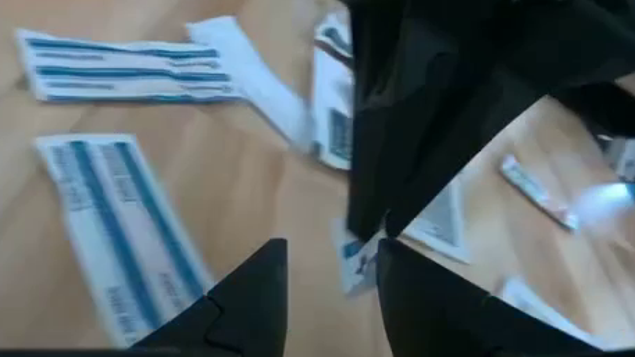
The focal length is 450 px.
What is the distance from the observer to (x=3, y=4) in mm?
177

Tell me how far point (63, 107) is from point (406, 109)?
0.398ft

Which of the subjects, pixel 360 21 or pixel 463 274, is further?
pixel 463 274

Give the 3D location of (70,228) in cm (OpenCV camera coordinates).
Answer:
(-7.3, 1.5, 12.8)

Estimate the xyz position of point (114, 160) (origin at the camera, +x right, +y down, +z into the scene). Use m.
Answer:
(-0.071, -0.006, 0.153)

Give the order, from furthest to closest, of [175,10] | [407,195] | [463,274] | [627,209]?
[627,209]
[175,10]
[463,274]
[407,195]

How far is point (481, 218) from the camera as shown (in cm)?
24.9

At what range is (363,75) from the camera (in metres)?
0.12

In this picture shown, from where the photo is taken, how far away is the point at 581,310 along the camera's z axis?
23.6 cm

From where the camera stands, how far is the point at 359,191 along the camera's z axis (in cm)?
12.5

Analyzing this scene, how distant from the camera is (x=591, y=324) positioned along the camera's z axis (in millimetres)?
231

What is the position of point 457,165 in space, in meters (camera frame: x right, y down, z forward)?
(0.041, -0.004, 0.135)

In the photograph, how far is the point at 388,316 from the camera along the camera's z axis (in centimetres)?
9.9

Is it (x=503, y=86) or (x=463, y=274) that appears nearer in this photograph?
(x=503, y=86)

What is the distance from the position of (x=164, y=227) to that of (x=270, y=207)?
0.145 ft

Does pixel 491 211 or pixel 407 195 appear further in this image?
pixel 491 211

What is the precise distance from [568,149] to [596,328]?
0.728ft

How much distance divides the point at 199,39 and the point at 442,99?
14.6cm

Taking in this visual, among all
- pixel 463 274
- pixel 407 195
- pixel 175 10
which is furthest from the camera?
pixel 175 10

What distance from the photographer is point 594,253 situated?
11.38 inches

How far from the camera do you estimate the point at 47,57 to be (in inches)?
6.66

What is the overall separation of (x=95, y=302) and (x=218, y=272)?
0.126 ft

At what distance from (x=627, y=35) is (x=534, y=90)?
25 mm
